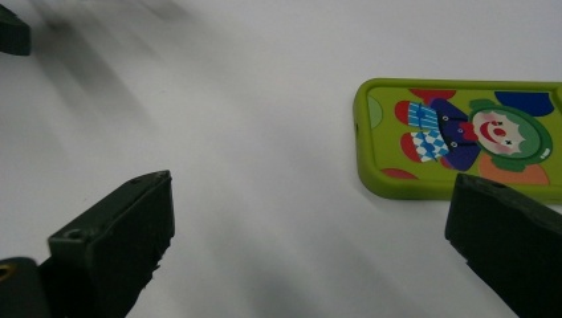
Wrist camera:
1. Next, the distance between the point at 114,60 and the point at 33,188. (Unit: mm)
109 millimetres
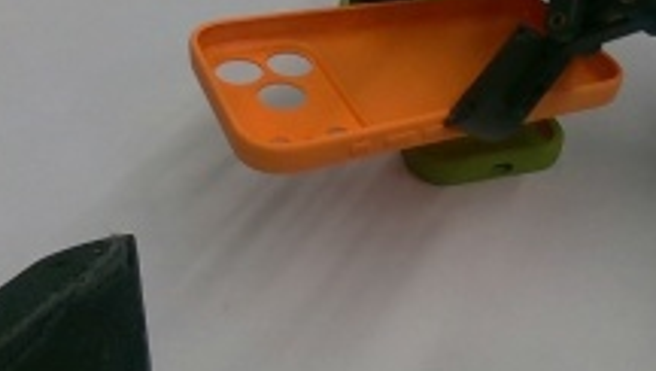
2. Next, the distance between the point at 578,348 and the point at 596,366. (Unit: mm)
9 millimetres
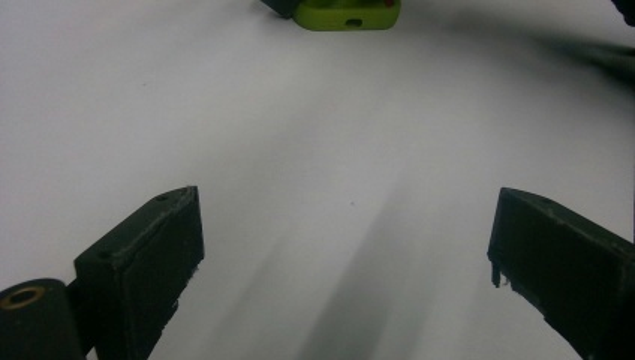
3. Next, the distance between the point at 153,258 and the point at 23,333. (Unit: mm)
23 millimetres
